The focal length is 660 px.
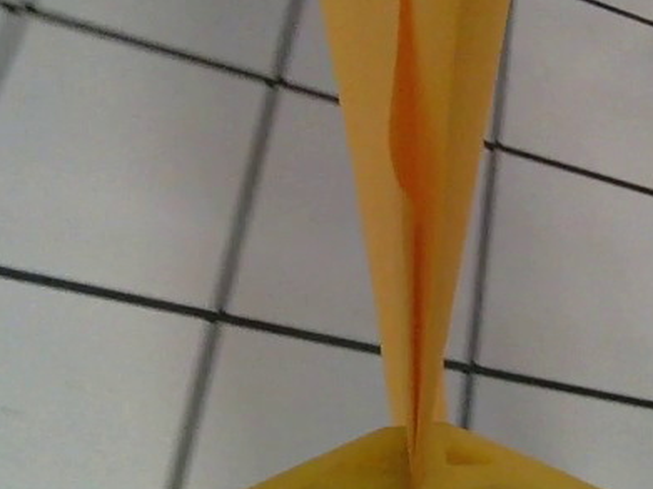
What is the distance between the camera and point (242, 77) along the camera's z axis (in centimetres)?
27.3

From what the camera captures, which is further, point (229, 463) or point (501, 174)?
point (501, 174)

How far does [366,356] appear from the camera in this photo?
0.251m

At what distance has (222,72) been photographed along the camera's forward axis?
27.2 cm

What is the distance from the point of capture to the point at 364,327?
0.254 metres

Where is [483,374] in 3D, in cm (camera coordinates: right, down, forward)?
(6.3, 5.2, 25.9)

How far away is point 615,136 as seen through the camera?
30.6 centimetres

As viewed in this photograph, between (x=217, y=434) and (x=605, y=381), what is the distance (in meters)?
0.158

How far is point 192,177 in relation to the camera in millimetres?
258

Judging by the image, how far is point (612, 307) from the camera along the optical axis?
27.9cm

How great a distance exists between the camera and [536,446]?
0.255 meters

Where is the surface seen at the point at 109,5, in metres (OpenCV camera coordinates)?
(-0.086, -0.096, 0.270)

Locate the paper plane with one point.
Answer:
[408,64]

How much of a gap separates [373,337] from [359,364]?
0.011 metres

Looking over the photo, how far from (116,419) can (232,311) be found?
52 millimetres

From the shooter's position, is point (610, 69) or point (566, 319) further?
point (610, 69)

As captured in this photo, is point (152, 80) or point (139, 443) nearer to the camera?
point (139, 443)

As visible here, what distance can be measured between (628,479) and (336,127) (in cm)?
18.8
